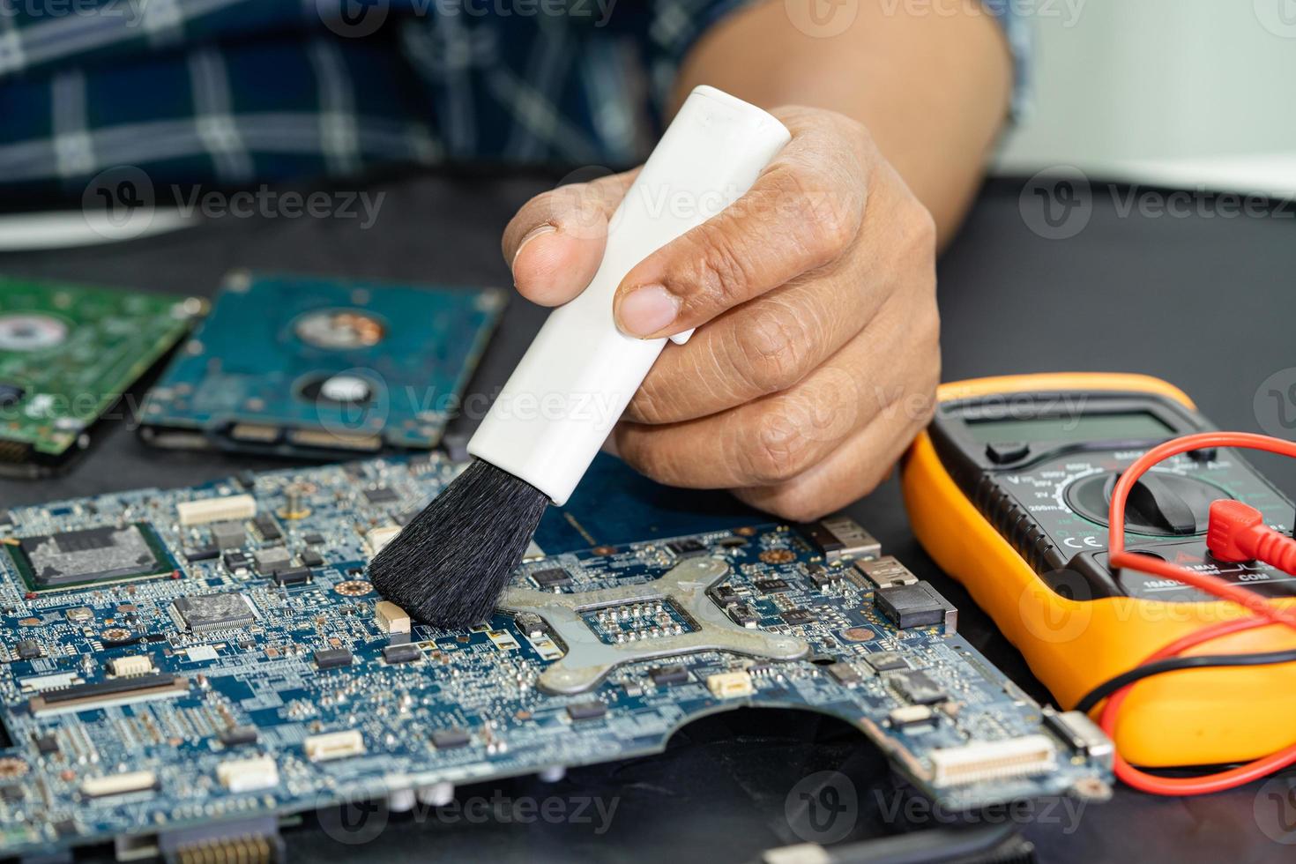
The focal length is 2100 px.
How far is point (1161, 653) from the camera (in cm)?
39.7
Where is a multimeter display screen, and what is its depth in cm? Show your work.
Location: (1069, 429)
Opposite edges: (968, 429), (1171, 429)
Span in the image = 1171 - 968 = 203 px
True span ≈ 4.6 cm
Depth = focal length * true span / span in the image = 2100 * 4.6 / 203 = 47.6 cm
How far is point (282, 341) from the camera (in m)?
0.567
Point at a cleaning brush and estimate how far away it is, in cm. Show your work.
Location: (572, 375)
Opposite edges: (420, 615), (743, 102)
Span in the image = sqrt((743 - 420)^2 + (615 - 102)^2) = 606 px
True span ≈ 12.2 cm
Depth = focal length * true span / span in the image = 2100 * 12.2 / 606 = 42.3 cm
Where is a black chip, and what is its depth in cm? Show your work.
Location: (88, 556)
Opposite edges: (16, 561), (157, 551)
Span in the image = sqrt((157 - 16)^2 + (561 - 551)^2) = 141 px
True span ≈ 3.0 cm
Depth = focal length * true span / span in the image = 2100 * 3.0 / 141 = 44.7 cm
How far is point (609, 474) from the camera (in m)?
0.499
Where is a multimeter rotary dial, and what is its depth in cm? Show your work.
Location: (1149, 502)
Opposite edges: (1066, 496), (1232, 496)
Span in the image = 1232 - 1066 = 166 px
True span ≈ 3.5 cm
Depth = focal length * true span / span in the image = 2100 * 3.5 / 166 = 44.3 cm
